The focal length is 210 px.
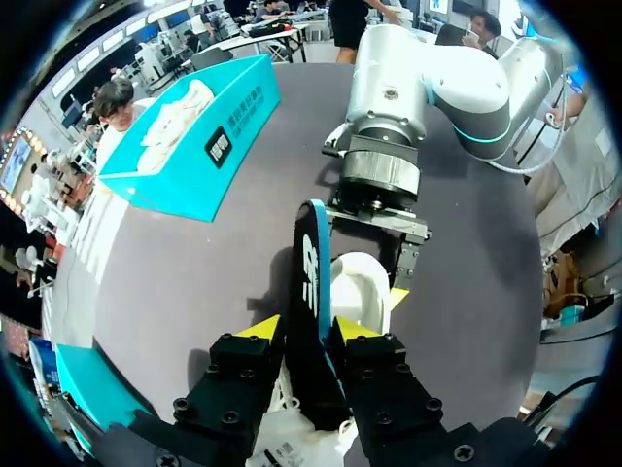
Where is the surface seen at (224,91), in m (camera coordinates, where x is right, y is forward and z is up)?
(-0.136, 0.248, 0.234)

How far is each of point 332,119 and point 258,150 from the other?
0.17 meters

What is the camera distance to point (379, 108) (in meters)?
0.16

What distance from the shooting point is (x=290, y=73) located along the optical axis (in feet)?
1.67

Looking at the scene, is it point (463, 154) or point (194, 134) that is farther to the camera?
point (463, 154)

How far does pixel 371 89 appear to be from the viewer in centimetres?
16.7

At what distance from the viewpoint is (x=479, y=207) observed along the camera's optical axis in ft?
0.88

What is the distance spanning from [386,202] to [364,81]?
14.3 cm

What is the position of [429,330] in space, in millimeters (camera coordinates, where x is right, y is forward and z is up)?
(157, 216, -120)

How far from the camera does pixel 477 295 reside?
0.716 feet

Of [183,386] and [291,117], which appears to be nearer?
[183,386]

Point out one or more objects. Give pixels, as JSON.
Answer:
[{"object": "insole", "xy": [312, 286]}]

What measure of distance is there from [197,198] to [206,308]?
0.16 meters

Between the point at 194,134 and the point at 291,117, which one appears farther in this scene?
the point at 291,117

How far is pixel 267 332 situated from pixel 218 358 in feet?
0.10

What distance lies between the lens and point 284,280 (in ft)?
0.88

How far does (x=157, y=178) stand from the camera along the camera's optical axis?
0.20 metres

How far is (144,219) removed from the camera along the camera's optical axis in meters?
0.35
